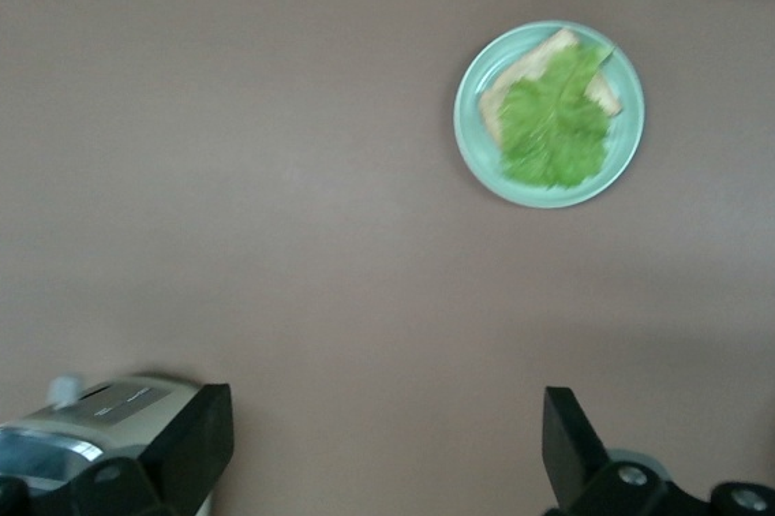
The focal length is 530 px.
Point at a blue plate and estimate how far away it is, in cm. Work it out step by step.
Pixel: (478, 148)
Edge pixels: (455, 113), (643, 113)
Size in the image = 643 - 455 = 188 px
True size ≈ 19.8 cm
Distance from the camera = focal length · true size / size in the image = 530 · 19.8 / 188 = 55.8 cm
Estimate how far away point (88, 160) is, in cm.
63.7
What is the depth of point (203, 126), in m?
0.623
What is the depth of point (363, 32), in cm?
60.5
